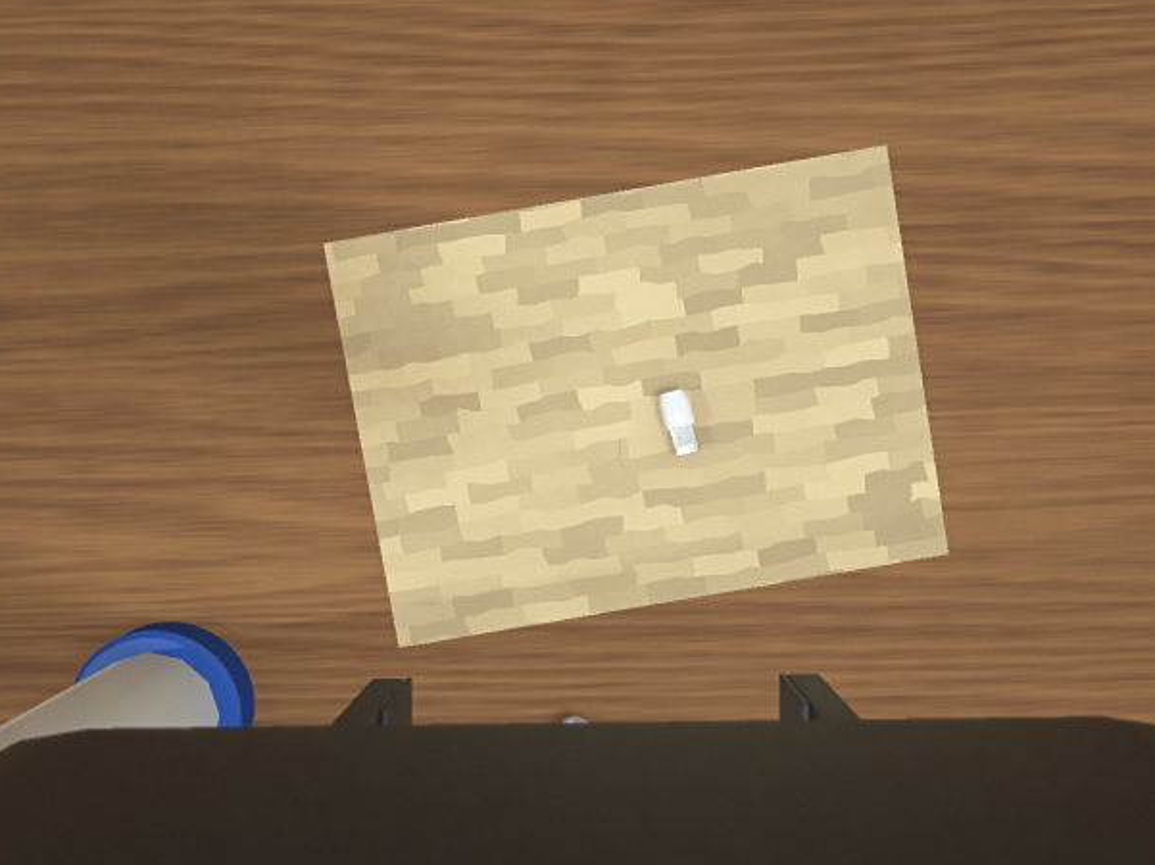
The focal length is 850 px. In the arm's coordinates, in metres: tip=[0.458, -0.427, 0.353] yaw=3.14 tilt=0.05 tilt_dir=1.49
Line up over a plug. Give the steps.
Plug: pixel (679, 421)
Spot straight below the gripper: (595, 508)
Gap right in the picture ≈ 0.043 m
Gap up in the picture ≈ 0.046 m
Picture right, in the arm's axes = (cos(yaw), sin(yaw)) = (cos(3.14), sin(3.14)) = (-1.000, 0.002)
Picture up, in the arm's axes = (-sin(yaw), cos(yaw)) = (-0.002, -1.000)
Move = gap right × picture right + gap up × picture up = 0.043 × (-1.000, 0.002) + 0.046 × (-0.002, -1.000) = (-0.043, -0.046) m
New position = tip + move = (0.458, -0.427) + (-0.043, -0.046) = (0.415, -0.473) m
Length of the move = √((-0.043)² + (-0.046)²) = 0.063 m
Lined up already (within 0.02 m)? 0.063 ≥ 0.02, so no
